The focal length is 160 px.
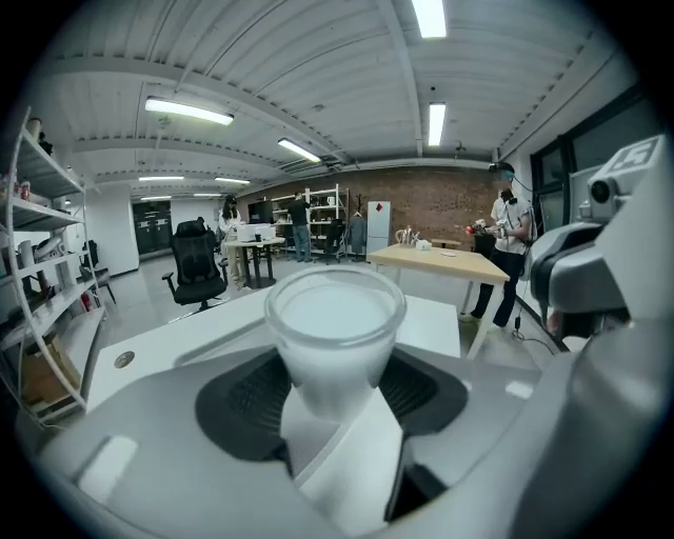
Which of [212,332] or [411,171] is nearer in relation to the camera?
[212,332]

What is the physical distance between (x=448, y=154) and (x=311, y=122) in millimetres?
2419

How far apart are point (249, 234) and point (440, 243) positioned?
2.954 meters

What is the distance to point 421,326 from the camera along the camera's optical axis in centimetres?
26.3

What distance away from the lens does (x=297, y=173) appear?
3515mm

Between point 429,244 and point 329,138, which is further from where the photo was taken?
point 329,138

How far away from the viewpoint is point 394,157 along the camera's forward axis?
108.82 inches

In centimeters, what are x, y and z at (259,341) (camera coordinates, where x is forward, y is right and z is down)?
(20.4, -11.2, 10.5)

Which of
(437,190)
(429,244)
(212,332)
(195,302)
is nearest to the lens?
(212,332)

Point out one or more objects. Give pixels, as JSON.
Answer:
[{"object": "person", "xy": [507, 246]}, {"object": "cup", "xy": [334, 330]}]

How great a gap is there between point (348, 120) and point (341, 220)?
161.9cm

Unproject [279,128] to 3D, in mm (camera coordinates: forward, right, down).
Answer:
(1648, -770, -1871)

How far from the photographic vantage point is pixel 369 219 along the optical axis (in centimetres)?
278.6

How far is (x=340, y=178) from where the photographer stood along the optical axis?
3274 millimetres

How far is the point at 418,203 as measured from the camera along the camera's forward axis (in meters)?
2.708

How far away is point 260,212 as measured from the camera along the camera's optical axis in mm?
3264

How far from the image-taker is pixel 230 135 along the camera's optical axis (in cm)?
172.2

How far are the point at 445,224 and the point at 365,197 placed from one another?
167.4 cm
